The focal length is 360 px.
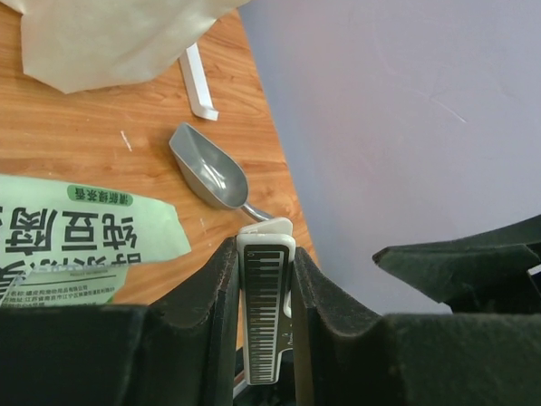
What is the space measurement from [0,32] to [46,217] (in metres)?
0.25

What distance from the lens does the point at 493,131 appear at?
602mm

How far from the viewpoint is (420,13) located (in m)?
0.64

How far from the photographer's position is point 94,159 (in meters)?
0.38

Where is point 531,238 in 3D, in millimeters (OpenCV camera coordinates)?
(137, 19, 184)

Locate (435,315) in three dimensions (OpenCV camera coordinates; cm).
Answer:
(1.6, 1.1, 3.4)

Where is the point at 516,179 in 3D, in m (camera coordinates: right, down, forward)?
(0.414, -0.039, 0.592)

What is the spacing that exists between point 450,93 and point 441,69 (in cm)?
4.7

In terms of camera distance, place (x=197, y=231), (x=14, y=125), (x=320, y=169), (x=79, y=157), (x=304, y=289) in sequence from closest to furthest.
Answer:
(x=304, y=289), (x=14, y=125), (x=79, y=157), (x=197, y=231), (x=320, y=169)

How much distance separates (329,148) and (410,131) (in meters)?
0.16

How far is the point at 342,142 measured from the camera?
2.430 ft

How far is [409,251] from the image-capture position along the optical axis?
0.19 meters

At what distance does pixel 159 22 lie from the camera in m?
0.30

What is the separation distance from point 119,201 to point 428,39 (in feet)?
2.05

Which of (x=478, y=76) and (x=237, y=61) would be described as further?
(x=237, y=61)

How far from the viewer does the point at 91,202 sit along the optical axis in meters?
0.24

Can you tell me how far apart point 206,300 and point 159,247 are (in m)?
0.21

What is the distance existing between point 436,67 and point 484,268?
55.7 cm

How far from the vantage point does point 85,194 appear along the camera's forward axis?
0.767ft

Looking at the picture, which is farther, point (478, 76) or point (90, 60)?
point (478, 76)

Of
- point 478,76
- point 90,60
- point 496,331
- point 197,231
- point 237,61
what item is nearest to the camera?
point 496,331

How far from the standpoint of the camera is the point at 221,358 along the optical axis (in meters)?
0.09

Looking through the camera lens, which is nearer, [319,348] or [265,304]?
[319,348]
